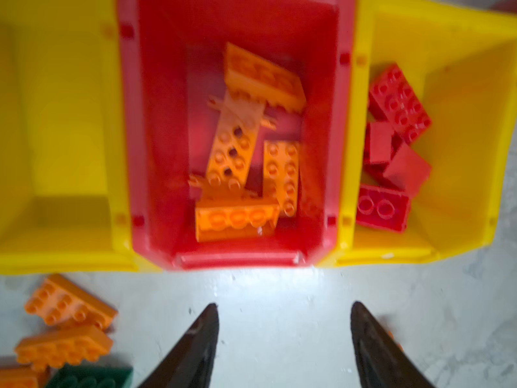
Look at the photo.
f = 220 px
Question: To pass between the orange brick at <56, 348> and the orange lego at <254, 76> without going around either, which side of the orange lego at <254, 76> should the fingers skim past, right or left?
Answer: Left.

Question: Is this statement true or false: the orange lego at <254, 76> is not to the right of the orange brick at <56, 348>?
Answer: False.

Question: If the image were flipped top to bottom before planning, on which side, right or left, would the red container at <174, 34> appear?
Answer: Left.

Question: To drag a selection box from the center of the orange brick at <56, 348> to the center of the orange lego at <254, 76> in top-origin pixel coordinates, would the y displacement be negative or positive?
Answer: Negative.

Question: To crop the orange lego at <254, 76> out of the photo while keeping the orange brick at <56, 348>, which edge should you trim from: top or bottom?
Answer: Top.

